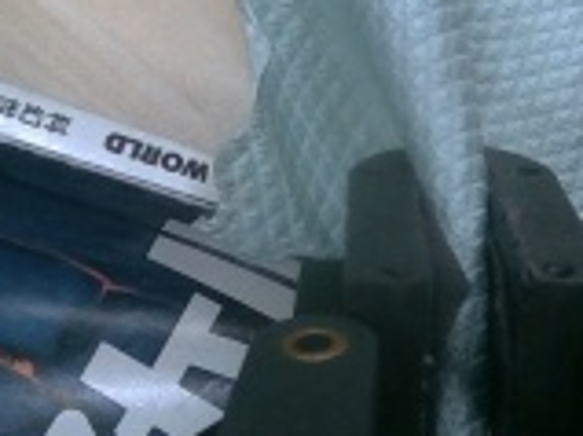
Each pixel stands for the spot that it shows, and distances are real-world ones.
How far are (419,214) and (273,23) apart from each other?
0.045m

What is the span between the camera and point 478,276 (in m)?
0.086

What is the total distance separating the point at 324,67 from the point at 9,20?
0.095 metres

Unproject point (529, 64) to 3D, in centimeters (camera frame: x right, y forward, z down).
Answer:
(3.5, 11.4, -2.3)

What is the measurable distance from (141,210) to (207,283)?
1.9 cm

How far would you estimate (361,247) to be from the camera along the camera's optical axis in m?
0.079

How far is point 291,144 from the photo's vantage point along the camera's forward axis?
115 mm

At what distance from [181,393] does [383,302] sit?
0.233 ft

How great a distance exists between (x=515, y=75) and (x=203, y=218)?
5.4 cm

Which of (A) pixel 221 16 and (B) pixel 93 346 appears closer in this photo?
(B) pixel 93 346

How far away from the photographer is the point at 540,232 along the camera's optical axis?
7.8 centimetres

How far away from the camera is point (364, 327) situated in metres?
0.071

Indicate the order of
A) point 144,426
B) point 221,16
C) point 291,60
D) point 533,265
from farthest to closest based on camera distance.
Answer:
point 221,16, point 144,426, point 291,60, point 533,265

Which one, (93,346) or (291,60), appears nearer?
(291,60)

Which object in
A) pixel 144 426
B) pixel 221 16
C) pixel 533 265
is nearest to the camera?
pixel 533 265

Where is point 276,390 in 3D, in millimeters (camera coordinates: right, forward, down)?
(-1, 64, 13)

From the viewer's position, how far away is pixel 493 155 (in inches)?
3.71

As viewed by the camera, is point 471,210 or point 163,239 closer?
point 471,210

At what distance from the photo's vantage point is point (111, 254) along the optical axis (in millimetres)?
142

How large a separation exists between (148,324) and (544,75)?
0.255ft

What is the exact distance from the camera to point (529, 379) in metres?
0.074

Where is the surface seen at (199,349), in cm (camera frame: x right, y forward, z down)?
(-1.5, 13.8, 2.2)

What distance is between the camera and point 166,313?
141 mm
